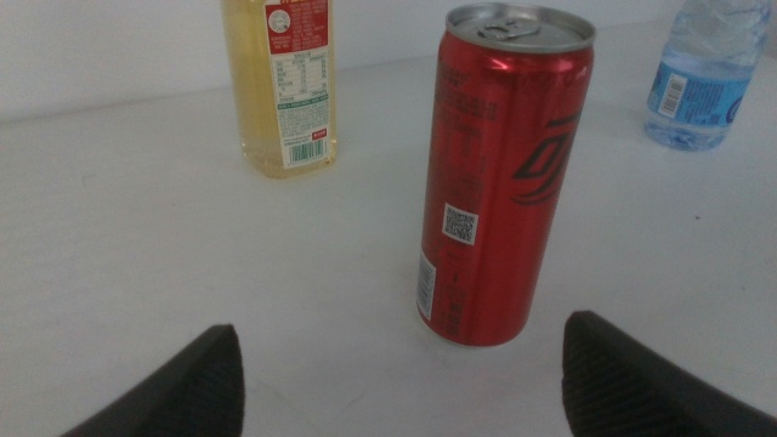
how far up or down should you move the gripper, in its own frame, to line up on the red can at pixel 516,52?
Just 58 millimetres up.

Could you tell me how far to the left or right the red can at pixel 516,52 is from the fingers?
Looks like 37 millimetres to the right.

how much do we shift the wrist sideways to center the fingers on the bottle at pixel 713,49
Roughly 229 millimetres to the right.

In the wrist image, what vertical offset does the bottle at pixel 713,49 have from the end effector's pointing axis?
Just 44 millimetres up.

Tell me how much farther the gripper must advance to line up with the bottle at pixel 713,49.
Looks like 313 millimetres.

